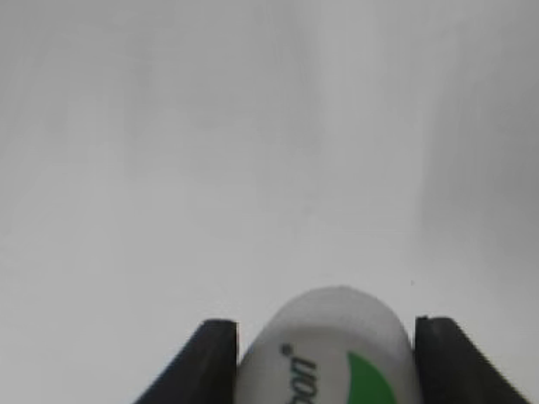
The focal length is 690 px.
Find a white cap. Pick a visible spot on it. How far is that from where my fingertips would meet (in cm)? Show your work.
Where the fingertips would meet: at (329, 370), depth ~ 12.1 cm
White cap: at (327, 386), depth ~ 10.0 cm
Ahead = object depth - fingertip depth = 10.0 - 12.1 = -2.1 cm
Right of the fingertips ~ 0.0 cm
Down from the fingertips ~ -0.2 cm
Total distance = sqrt(ahead**2 + right**2 + down**2) = sqrt((-2.1)**2 + 0.0**2 + (-0.2)**2) = 2.1 cm
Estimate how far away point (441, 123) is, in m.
0.148
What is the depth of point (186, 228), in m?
0.157
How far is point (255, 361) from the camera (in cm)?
10.2
